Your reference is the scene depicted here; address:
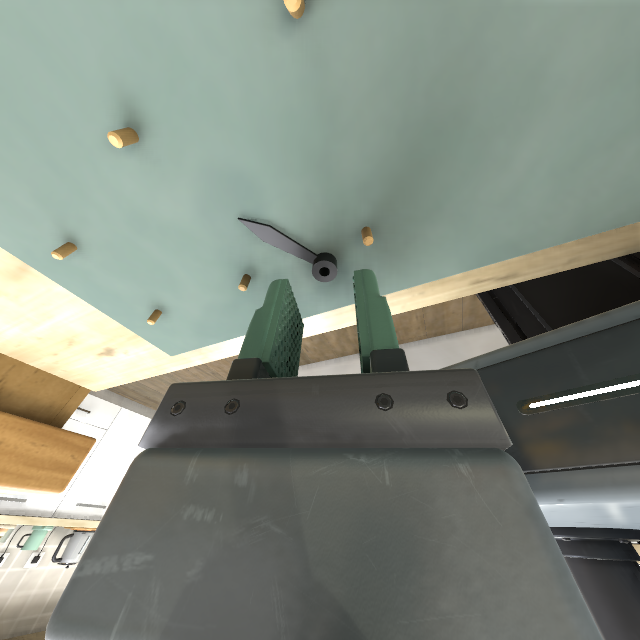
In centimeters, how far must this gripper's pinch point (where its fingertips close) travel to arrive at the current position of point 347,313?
5.7

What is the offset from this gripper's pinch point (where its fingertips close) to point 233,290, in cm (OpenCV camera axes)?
(-6.3, -1.0, 2.8)

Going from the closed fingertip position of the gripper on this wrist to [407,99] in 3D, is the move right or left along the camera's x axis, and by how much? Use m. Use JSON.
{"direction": "right", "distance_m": 0.030}

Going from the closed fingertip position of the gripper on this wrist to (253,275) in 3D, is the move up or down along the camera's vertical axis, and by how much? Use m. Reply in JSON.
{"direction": "up", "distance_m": 0.018}

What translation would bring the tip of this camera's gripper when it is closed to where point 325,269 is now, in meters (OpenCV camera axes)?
(0.000, -0.020, 0.010)

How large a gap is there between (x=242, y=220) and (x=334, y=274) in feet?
0.19

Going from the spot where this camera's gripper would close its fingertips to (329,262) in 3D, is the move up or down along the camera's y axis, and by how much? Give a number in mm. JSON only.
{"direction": "up", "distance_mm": 22}

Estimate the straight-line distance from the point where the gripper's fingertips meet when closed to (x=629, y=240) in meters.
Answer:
0.18

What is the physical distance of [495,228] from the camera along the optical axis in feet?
0.40

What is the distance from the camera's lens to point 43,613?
1.77 meters

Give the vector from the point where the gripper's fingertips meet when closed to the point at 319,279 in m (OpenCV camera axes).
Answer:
(-0.004, -0.014, 0.007)

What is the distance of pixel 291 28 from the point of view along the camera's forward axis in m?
0.07

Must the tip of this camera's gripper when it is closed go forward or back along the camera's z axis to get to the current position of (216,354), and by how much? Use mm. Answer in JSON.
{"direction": "forward", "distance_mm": 104}

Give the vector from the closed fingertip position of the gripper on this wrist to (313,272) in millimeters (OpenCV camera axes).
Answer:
(-7, -17, 3)

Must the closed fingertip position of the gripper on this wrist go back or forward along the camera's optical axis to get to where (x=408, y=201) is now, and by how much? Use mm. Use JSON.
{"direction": "back", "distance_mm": 18}

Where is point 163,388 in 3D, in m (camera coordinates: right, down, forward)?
(-1.376, 0.602, 2.007)

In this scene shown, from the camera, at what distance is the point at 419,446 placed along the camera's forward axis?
5.2 cm

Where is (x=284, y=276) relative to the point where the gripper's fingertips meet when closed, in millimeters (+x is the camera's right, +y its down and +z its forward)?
(-26, -17, 17)
